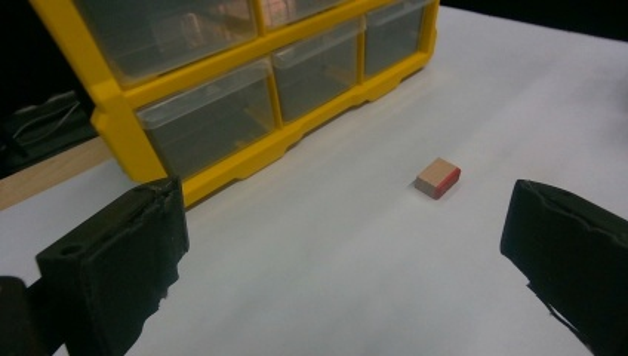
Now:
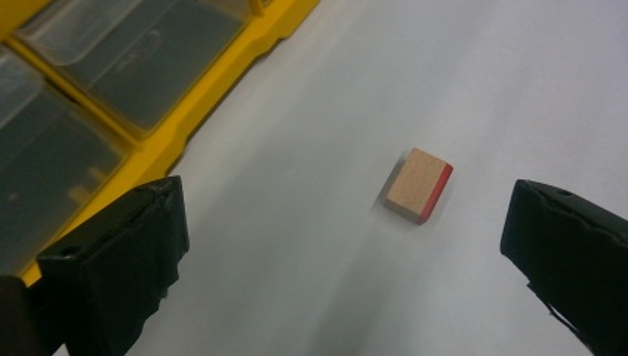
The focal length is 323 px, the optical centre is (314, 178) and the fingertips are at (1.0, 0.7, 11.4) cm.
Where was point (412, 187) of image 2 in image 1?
[433, 174]
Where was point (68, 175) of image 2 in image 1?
[239, 134]
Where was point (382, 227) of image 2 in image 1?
[409, 198]
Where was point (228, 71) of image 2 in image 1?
[335, 107]
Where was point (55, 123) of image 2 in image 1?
[258, 98]
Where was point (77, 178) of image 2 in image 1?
[242, 137]
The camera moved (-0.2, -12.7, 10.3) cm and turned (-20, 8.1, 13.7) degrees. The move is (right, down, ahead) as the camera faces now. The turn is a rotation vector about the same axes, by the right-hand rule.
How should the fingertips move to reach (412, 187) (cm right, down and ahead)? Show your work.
Same point in image 1: (433, 174)
Lens distortion: small
Without the rotation = (433, 174) rotated by (20, -8.1, -13.7) degrees = (373, 35)
Parallax in y = 35 - 187 = -152 px
Pixels from centre = 35 - 178 = -143 px
Depth = (focal length * move down - pixels from centre * move ahead) / parallax = (323 * (-12.7) - (-143) * 10.3) / (-152) = (-4102.1 - (-1472.9)) / (-152) = -2629.2 / (-152) = 17.3 cm
Right of the camera = (x - centre x) * depth / focal length = (412 - 314) * 17.3 / 323 = 5.2 cm
Down from the camera = (y - centre y) * depth / focal length = (187 - 178) * 17.3 / 323 = 0.5 cm
From the fingertips = (right, down, depth) - fingertips = (5.2, 0.5, 17.3) - (1.0, 0.7, 11.4) = (4.2, -0.2, 5.9) cm
Between the fingers? no
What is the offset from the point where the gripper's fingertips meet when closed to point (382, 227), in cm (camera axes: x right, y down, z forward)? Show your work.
Same point in image 1: (409, 198)
Lens distortion: small
Without the rotation = (409, 198) rotated by (20, -8.1, -13.7) degrees = (353, 66)
Parallax in y = 66 - 227 = -161 px
Pixels from centre = 66 - 178 = -112 px
Depth = (focal length * move down - pixels from centre * move ahead) / parallax = (323 * (-12.7) - (-112) * 10.3) / (-161) = (-4102.1 - (-1153.6)) / (-161) = -2948.5 / (-161) = 18.3 cm
Right of the camera = (x - centre x) * depth / focal length = (382 - 314) * 18.3 / 323 = 3.9 cm
Down from the camera = (y - centre y) * depth / focal length = (227 - 178) * 18.3 / 323 = 2.8 cm
From the fingertips = (right, down, depth) - fingertips = (3.9, 2.8, 18.3) - (1.0, 0.7, 11.4) = (2.9, 2.1, 6.9) cm
Between the fingers? no
